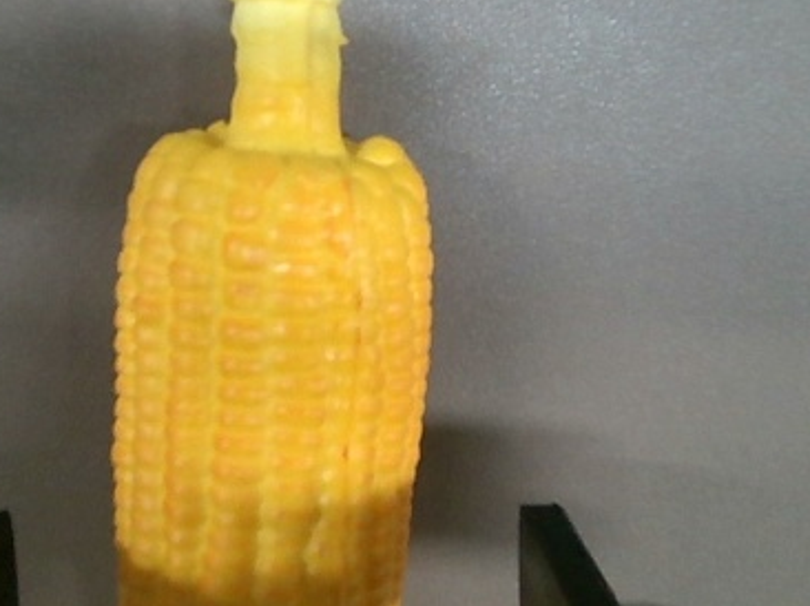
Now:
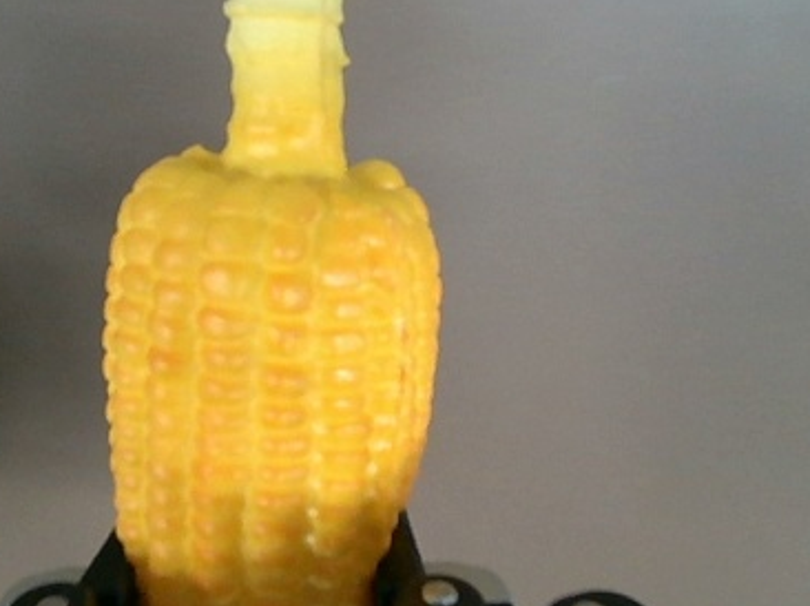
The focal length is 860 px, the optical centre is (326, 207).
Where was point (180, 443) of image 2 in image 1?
moved
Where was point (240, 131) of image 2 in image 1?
moved
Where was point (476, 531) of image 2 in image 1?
out of view
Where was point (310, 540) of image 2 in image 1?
moved
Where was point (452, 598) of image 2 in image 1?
on the gripper
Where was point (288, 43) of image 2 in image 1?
moved
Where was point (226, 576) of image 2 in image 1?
moved
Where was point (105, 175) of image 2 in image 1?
out of view
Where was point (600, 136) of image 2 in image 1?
out of view
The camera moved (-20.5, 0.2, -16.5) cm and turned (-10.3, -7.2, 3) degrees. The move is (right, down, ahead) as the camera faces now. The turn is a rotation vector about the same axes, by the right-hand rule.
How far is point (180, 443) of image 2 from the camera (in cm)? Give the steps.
Same point in image 1: it moved, so can't triangulate
Estimated depth ≈ 11.2 cm
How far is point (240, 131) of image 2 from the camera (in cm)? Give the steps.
Same point in image 1: it moved, so can't triangulate
Estimated depth ≈ 12.4 cm
